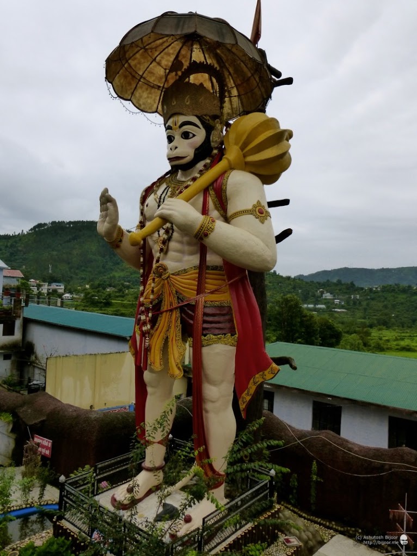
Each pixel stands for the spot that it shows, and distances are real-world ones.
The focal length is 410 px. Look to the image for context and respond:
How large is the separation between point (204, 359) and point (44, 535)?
322cm

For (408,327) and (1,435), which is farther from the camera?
(408,327)

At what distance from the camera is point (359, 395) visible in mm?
8430

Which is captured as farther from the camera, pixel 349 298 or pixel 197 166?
pixel 349 298

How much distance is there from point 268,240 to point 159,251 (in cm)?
103

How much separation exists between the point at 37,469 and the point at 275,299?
1975 centimetres

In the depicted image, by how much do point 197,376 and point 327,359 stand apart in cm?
853

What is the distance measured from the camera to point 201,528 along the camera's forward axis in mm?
3148

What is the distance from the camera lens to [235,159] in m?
3.61

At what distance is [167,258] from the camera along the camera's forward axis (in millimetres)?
3758

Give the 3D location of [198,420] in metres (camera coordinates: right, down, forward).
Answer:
(-0.08, 1.25, 3.56)

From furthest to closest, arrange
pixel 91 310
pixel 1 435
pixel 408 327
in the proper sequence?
pixel 408 327
pixel 91 310
pixel 1 435

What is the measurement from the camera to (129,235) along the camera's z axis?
3.84 meters

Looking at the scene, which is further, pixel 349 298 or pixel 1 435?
pixel 349 298

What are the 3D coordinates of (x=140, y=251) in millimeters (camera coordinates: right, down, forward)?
(-678, -261, 4055)

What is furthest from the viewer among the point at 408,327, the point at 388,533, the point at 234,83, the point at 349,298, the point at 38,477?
the point at 349,298

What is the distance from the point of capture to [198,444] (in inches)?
141

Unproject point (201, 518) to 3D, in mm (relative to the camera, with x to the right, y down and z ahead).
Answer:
(-56, 1970, 3318)

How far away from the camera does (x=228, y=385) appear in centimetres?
358

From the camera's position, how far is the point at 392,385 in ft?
29.3

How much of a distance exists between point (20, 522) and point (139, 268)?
4.45 metres

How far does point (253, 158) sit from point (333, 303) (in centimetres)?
6860

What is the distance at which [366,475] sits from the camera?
5949 mm
